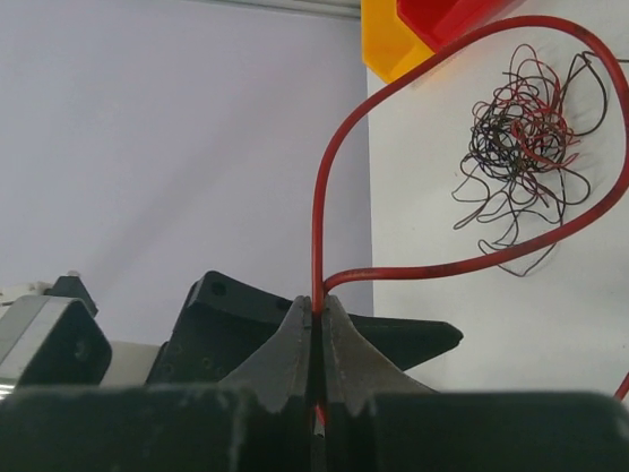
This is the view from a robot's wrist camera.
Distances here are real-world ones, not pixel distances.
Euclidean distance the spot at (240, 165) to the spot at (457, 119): 0.434 metres
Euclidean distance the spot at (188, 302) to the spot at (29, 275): 0.660 metres
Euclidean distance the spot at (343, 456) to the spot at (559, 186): 0.387 metres
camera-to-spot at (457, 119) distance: 0.528 metres
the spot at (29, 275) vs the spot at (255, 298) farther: The spot at (29, 275)
